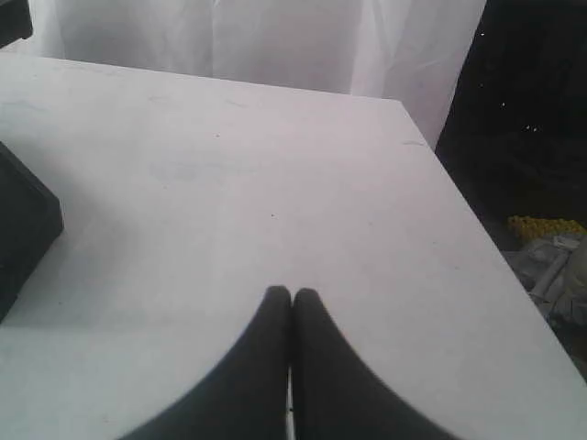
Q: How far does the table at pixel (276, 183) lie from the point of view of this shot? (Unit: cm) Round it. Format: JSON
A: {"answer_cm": 45}
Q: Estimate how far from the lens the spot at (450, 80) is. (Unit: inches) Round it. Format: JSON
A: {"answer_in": 29}
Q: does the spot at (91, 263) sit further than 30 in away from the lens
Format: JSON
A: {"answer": false}
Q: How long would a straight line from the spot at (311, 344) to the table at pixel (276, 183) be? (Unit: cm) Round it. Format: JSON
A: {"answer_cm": 37}
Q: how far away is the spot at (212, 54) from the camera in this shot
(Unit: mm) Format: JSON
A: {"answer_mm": 699}
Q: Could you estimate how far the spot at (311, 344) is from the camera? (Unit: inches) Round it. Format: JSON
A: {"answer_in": 3}
